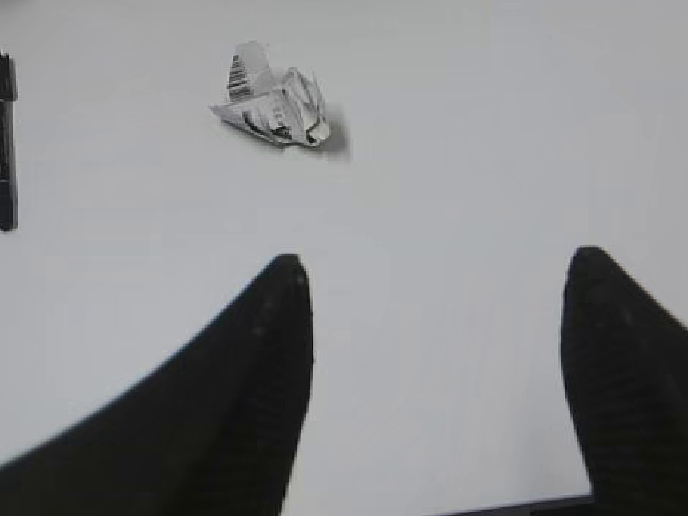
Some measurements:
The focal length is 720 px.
end effector tip to the waste paper at column 273, row 105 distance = 33 centimetres
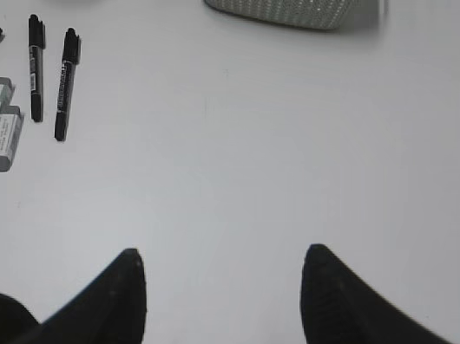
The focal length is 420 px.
end effector tip to the pens at column 35, row 65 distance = 38 centimetres
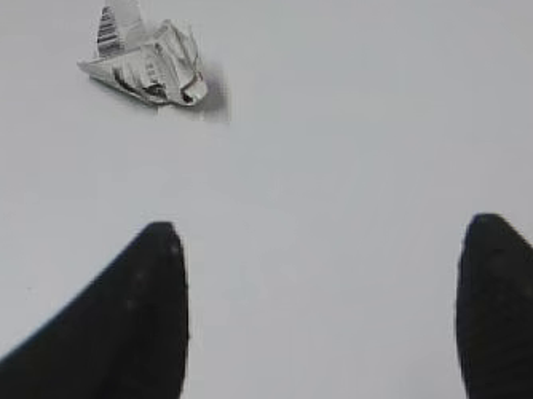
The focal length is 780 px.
end effector tip to the waste paper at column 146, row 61 distance = 32 centimetres
